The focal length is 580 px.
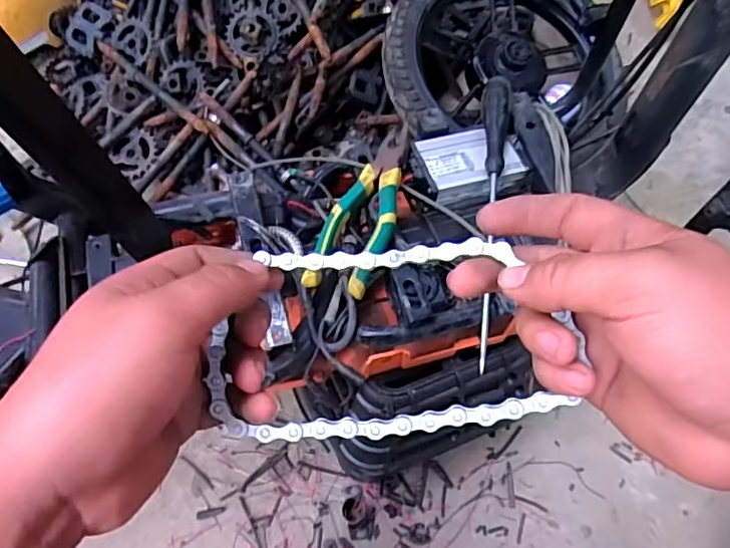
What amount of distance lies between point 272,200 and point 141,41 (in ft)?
2.059

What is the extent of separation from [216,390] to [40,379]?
0.260 feet

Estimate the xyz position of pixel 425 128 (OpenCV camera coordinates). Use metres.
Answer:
(0.064, -0.153, 0.608)

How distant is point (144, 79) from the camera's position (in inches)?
38.53

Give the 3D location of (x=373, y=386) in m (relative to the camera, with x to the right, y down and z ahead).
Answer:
(0.008, 0.110, 0.561)

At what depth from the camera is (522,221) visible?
27.3 centimetres

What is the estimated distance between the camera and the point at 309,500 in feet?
2.388

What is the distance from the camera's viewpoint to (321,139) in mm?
971

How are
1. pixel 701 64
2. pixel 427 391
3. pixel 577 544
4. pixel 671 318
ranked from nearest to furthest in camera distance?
pixel 671 318 → pixel 701 64 → pixel 427 391 → pixel 577 544

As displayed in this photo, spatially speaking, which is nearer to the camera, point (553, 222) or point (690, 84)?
point (553, 222)

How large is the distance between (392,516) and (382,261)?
541 mm

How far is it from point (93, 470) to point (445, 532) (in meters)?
0.603

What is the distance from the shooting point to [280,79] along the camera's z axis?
0.938 metres

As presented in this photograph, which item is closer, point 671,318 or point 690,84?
point 671,318

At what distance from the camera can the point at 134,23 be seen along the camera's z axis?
1025mm

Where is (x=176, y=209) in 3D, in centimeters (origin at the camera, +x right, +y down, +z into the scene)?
(-18.8, -6.5, 57.7)

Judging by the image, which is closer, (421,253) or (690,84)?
(421,253)

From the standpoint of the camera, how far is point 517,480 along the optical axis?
73.9cm

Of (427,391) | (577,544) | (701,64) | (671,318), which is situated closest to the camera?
(671,318)

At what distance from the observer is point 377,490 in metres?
0.729

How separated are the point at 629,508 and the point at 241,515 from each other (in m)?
0.484

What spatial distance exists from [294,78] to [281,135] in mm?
100

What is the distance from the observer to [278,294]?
0.503 metres
